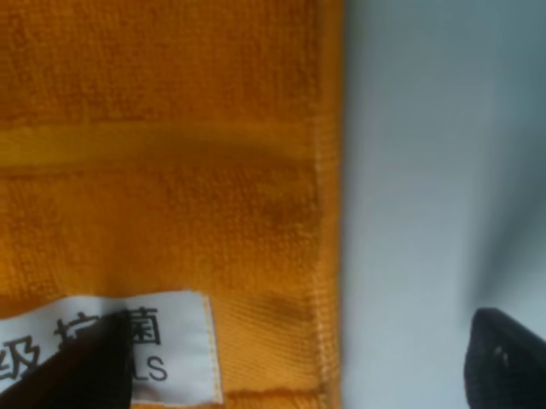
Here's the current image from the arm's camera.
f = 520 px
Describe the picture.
An orange cloth with a white printed label lies on a pale surface, with two dark, blurry gripper tips at the bottom of the view.
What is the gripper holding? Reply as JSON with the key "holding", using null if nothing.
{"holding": null}
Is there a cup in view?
No, there's no cup.
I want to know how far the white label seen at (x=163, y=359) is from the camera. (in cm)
13 centimetres
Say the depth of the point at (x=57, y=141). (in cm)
11 centimetres
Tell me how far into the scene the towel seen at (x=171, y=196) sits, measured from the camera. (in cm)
11 centimetres
